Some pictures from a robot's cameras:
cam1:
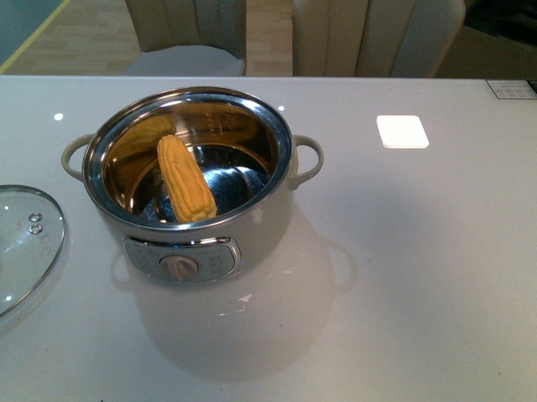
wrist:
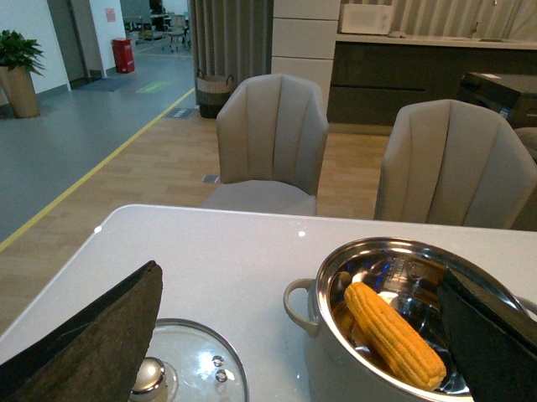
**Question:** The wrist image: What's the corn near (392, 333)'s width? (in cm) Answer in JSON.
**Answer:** {"estimate_cm": 4.9}

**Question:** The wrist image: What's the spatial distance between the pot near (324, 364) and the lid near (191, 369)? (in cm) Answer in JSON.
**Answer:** {"estimate_cm": 18.6}

